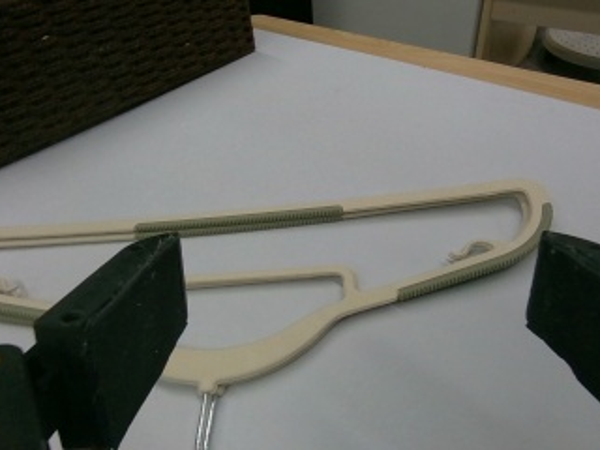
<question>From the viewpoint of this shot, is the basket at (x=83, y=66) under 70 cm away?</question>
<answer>yes</answer>
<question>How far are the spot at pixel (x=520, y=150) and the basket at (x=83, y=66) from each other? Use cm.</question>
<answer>39.9 cm</answer>
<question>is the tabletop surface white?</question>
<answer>Yes, it's white.</answer>
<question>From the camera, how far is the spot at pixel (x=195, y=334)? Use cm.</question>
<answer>22.9 cm</answer>
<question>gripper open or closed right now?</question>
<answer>The gripper is open, with its jaws spread well apart.</answer>
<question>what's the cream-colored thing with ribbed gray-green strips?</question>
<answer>It's a clothes hanger.</answer>
